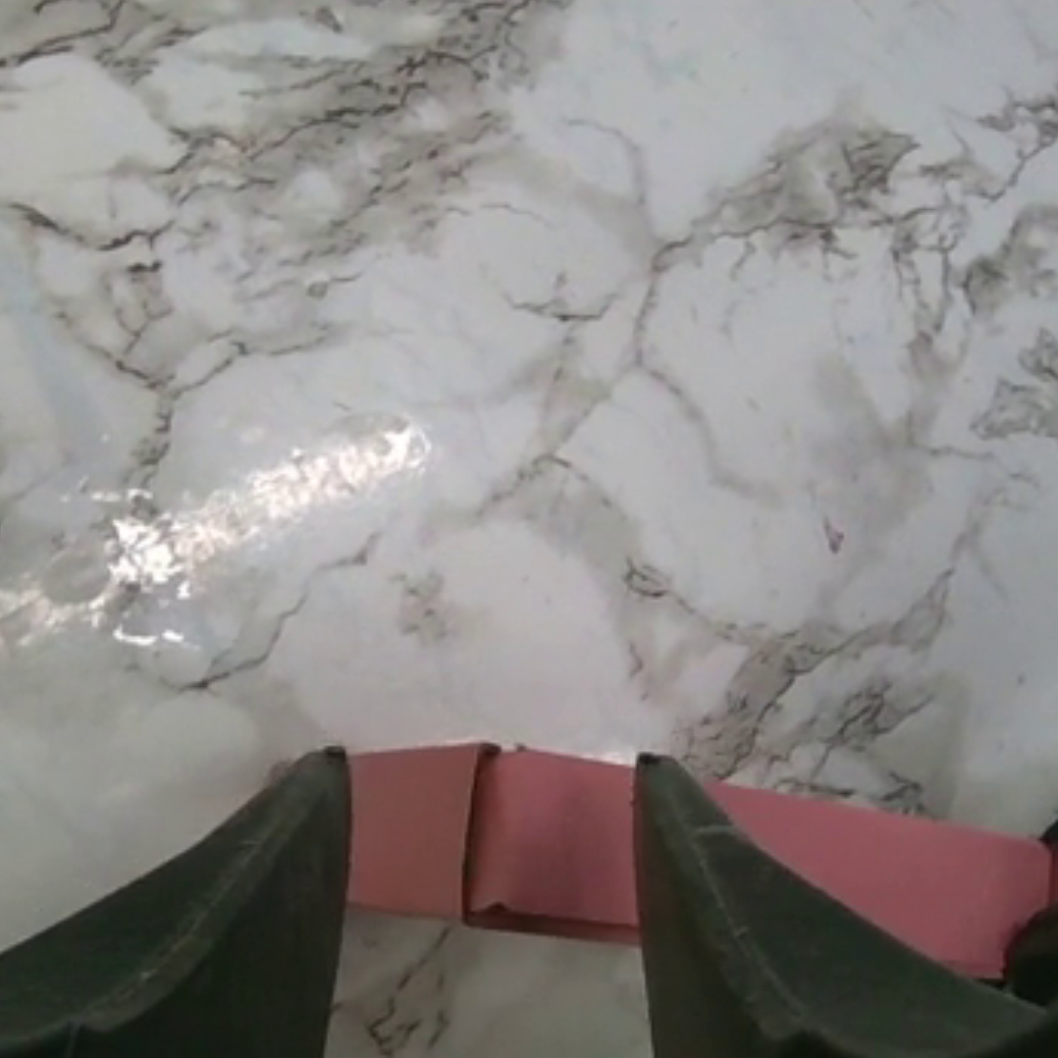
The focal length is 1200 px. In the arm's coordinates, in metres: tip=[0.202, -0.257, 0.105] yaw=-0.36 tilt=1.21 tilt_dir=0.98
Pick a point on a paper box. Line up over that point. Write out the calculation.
Paper box: at (564, 842)
Going straight down, the gripper lands at: (428, 799)
Offset right in the picture: about 0.018 m
Offset up in the picture: about -0.006 m
Picture right, in the arm's axes = (cos(yaw), sin(yaw)) = (cos(-0.36), sin(-0.36)) = (0.936, -0.352)
Picture up, in the arm's axes = (-sin(yaw), cos(yaw)) = (0.352, 0.936)
Move = offset right * picture right + offset up * picture up = 0.018 * (0.936, -0.352) + (-0.006) * (0.352, 0.936) = (0.015, -0.012) m
Target = tip + move = (0.202, -0.257) + (0.015, -0.012) = (0.217, -0.269) m
Length of the move = sqrt(0.015^2 + (-0.012)^2) = 0.019 m
Lined up already (within 0.02 m)? 0.019 < 0.02, so yes
